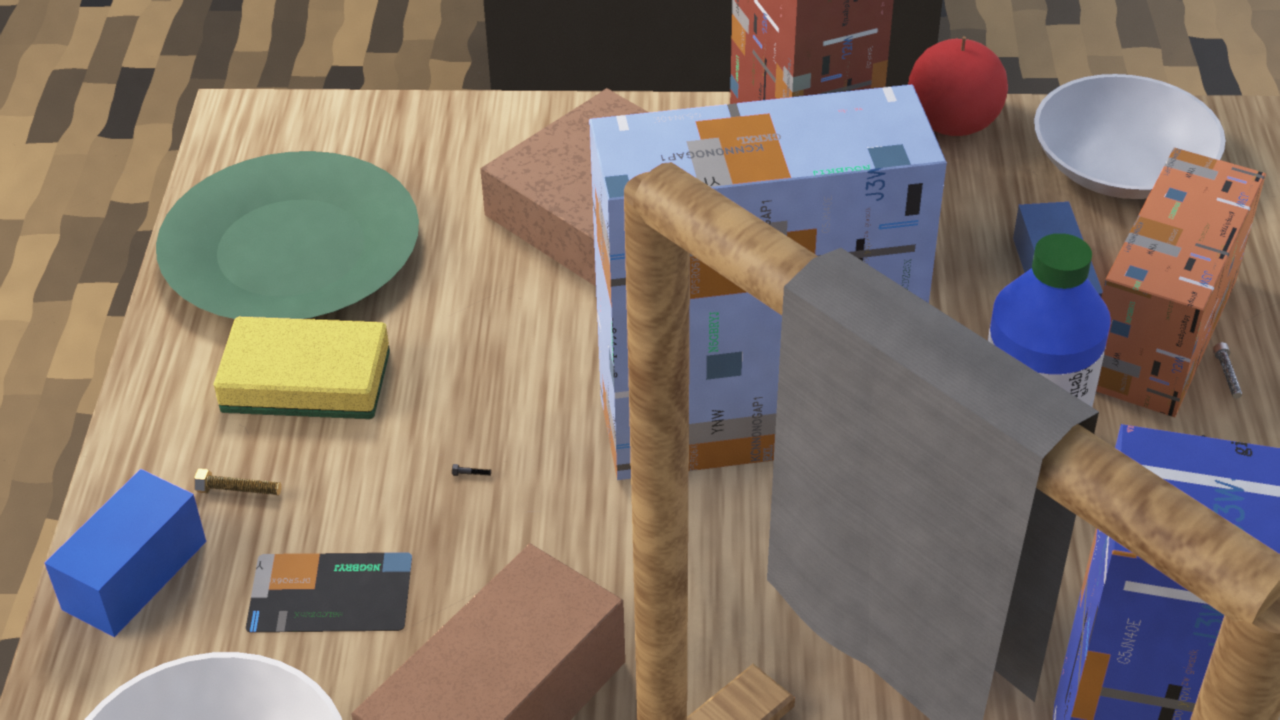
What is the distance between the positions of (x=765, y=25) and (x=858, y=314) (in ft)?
2.049

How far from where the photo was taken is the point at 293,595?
103.7cm

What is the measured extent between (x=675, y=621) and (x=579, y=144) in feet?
1.603

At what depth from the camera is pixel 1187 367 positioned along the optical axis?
1.094 m

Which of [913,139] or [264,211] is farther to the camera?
[264,211]

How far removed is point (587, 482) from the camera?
1094 mm

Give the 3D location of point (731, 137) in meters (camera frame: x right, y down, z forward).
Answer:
(0.047, -0.115, 0.980)

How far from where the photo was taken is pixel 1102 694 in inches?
33.29

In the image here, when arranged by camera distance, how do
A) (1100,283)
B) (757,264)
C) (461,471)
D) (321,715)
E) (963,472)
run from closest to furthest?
(963,472) → (757,264) → (321,715) → (461,471) → (1100,283)

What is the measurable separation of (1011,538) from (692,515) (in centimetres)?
48.5

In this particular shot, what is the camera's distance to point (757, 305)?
101.4cm

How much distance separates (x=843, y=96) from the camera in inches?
39.53

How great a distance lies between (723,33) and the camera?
2.475 meters

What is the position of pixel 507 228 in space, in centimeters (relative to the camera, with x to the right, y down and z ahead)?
(-8.8, -8.7, 125.2)

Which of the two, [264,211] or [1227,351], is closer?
[1227,351]

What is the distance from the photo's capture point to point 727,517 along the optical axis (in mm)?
1074

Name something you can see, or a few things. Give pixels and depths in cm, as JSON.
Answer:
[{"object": "bowl", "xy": [1123, 131], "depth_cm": 131.3}]

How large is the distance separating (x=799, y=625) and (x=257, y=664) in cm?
28.7
